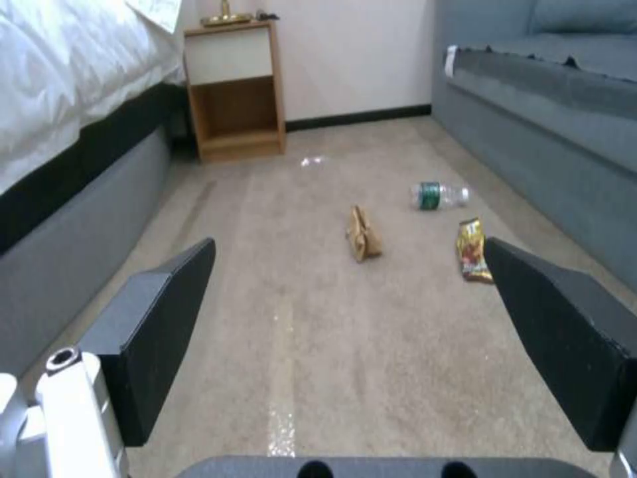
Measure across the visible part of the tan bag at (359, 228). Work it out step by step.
Actual size: about 14.4 cm
Edges: (351, 207), (371, 256)
Size in pixels = sqrt((371 - 351)^2 + (256 - 207)^2) = 53 px
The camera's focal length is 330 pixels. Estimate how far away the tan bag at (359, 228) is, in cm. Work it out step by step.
Depth = focal length * actual size / size in pixels = 330 * 14.4 / 53 = 89.7 cm
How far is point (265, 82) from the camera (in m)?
1.69
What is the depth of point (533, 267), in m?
0.10
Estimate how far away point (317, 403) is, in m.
0.54
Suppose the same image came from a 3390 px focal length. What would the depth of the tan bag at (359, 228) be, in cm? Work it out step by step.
Depth = focal length * actual size / size in pixels = 3390 * 14.4 / 53 = 921.1 cm
